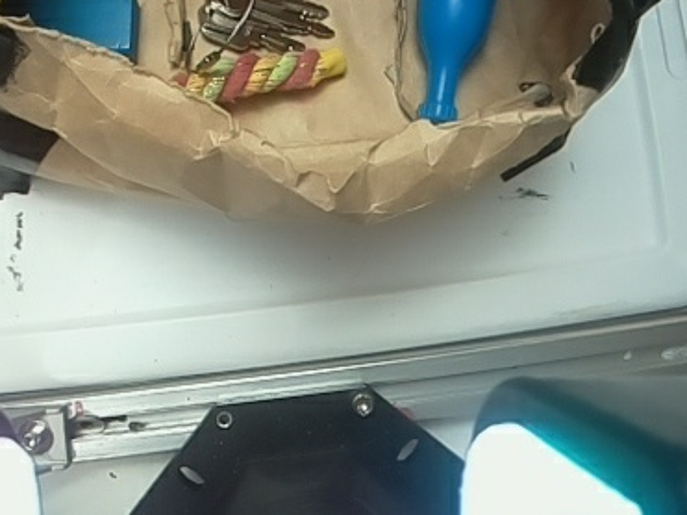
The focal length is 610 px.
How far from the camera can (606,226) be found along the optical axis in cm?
30.0

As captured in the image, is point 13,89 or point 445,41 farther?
point 445,41

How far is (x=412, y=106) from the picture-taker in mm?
284

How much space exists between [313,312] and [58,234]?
0.121 m

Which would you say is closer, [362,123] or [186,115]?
[186,115]

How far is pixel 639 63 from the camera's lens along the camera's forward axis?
30.2 centimetres

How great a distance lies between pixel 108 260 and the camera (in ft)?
0.868

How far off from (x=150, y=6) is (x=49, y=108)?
0.419 ft

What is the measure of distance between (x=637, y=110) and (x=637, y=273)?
0.249 ft

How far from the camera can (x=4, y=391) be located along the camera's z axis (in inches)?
10.15

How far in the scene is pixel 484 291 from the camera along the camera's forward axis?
29.1 cm

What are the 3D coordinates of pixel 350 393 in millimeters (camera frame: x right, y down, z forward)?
(3, 57, 266)

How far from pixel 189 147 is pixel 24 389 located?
17.0 centimetres

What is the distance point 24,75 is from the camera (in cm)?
15.2

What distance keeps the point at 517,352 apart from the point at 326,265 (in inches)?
3.75

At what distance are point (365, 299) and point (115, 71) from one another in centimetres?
16.4

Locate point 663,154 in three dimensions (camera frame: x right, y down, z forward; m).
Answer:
(0.149, -0.048, 0.304)

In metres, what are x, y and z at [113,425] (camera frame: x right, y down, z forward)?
(-0.100, 0.075, 0.261)

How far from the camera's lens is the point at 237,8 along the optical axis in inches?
10.50

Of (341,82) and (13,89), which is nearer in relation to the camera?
(13,89)

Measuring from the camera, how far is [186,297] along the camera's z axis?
0.885 feet
